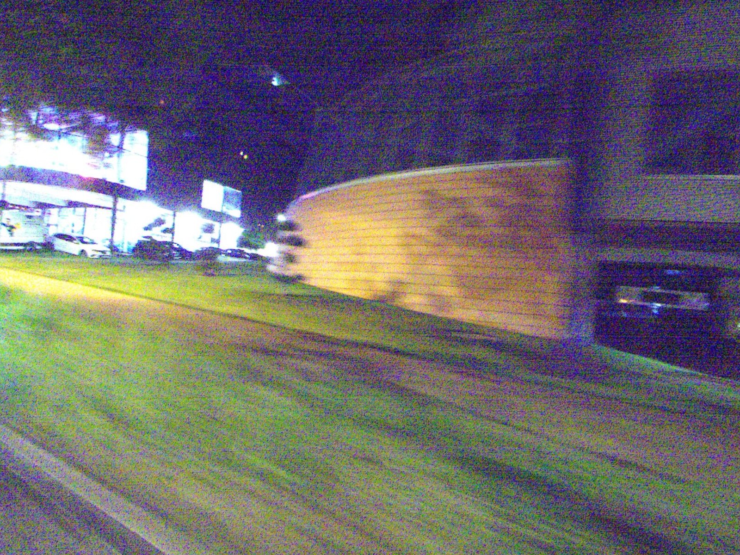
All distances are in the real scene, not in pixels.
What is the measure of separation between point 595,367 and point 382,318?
5.12m

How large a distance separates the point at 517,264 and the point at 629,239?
13827 millimetres

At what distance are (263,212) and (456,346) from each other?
4795 cm

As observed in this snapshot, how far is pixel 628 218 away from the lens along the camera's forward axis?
1477 centimetres

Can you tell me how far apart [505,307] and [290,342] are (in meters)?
6.58

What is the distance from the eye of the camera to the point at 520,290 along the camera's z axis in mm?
12524

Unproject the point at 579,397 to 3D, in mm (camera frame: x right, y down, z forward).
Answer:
(3105, 1714, 6627)

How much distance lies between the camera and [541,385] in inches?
288

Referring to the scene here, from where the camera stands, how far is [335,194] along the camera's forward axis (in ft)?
61.7

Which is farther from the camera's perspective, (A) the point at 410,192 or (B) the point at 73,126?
(A) the point at 410,192

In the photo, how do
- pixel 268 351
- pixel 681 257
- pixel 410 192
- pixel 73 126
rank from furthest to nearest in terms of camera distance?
pixel 681 257
pixel 410 192
pixel 73 126
pixel 268 351

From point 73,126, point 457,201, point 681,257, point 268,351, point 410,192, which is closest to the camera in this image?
point 268,351

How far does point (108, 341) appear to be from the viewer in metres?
6.29

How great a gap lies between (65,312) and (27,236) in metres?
27.8

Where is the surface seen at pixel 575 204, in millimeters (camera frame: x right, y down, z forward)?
(3531, -1209, 7796)

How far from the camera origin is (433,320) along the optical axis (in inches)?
484

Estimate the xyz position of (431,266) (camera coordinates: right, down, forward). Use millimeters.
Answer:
(1923, -323, 14105)

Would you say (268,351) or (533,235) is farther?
(533,235)

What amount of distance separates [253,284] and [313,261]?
9.12 ft

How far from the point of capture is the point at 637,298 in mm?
29122

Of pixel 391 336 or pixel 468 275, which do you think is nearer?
pixel 391 336

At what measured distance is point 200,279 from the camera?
17.1 m

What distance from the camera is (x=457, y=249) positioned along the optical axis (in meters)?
13.8
